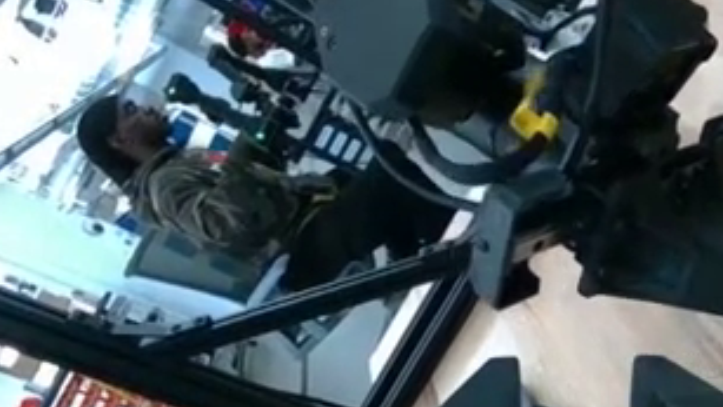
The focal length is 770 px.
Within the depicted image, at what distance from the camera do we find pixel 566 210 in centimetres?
29.7

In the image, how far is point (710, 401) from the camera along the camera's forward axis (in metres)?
0.079

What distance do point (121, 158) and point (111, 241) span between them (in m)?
2.403

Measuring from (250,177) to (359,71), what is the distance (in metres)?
2.193

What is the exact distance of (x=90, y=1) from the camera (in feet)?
15.272

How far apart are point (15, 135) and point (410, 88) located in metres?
4.802

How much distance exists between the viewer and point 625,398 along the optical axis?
0.403m

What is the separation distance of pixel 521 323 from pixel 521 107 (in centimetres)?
26.3

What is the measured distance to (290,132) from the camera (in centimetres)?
252.4

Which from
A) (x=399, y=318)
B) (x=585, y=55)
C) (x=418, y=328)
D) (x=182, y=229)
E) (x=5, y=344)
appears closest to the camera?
(x=585, y=55)

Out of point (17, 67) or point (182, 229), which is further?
point (17, 67)

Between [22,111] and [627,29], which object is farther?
[22,111]

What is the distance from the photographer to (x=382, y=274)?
2.172 ft

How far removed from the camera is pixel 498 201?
283 mm

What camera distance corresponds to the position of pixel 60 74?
15.391 ft

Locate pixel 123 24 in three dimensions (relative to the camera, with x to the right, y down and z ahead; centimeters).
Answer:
(-129.1, -99.1, 469.1)

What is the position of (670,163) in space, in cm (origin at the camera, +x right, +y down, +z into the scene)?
(13.0, -1.8, 30.7)

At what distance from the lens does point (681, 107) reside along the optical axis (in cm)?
49.4

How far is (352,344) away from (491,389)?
2809mm

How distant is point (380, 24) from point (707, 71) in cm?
27.0

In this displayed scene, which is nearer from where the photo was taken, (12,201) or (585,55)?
(585,55)

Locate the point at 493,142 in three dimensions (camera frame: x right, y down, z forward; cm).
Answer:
(6.4, -2.9, 36.4)

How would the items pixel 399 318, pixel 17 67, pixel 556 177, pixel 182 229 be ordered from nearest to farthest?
pixel 556 177
pixel 399 318
pixel 182 229
pixel 17 67
